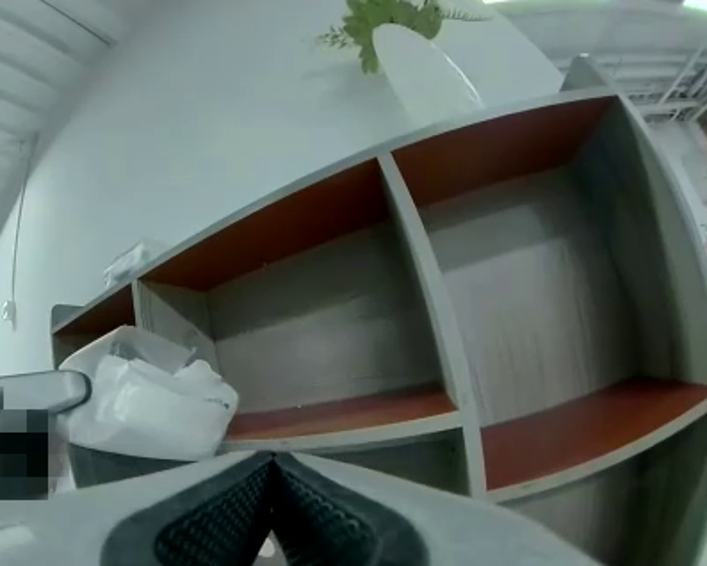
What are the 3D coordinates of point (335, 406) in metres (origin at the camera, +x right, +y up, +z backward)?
(-0.016, -0.139, -0.285)

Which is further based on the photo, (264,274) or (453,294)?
(264,274)

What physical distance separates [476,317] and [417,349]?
0.249ft

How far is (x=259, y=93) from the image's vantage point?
438 mm

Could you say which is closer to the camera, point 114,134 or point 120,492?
point 120,492

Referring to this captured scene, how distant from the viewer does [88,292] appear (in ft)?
1.524

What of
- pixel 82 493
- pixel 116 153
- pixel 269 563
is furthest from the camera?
pixel 116 153

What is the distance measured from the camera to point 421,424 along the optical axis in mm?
178

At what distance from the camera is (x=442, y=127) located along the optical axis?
213mm

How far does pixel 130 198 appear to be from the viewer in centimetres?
47.3

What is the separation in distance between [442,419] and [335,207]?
0.217 meters

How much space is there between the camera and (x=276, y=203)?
0.781ft

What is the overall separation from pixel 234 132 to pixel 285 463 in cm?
52.3

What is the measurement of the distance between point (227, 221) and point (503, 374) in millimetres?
336

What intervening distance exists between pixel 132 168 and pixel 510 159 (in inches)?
28.75

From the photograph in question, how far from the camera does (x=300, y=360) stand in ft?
1.107

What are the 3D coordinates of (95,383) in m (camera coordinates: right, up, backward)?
(-0.170, -0.064, -0.118)

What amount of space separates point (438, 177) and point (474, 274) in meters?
0.115

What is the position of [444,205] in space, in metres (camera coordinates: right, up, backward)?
(0.112, 0.095, -0.336)

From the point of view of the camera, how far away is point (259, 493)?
0.252ft

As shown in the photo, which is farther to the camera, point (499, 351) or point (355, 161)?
point (499, 351)

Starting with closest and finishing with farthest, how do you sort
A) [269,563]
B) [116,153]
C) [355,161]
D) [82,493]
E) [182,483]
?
[82,493]
[182,483]
[355,161]
[269,563]
[116,153]

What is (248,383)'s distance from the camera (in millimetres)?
345
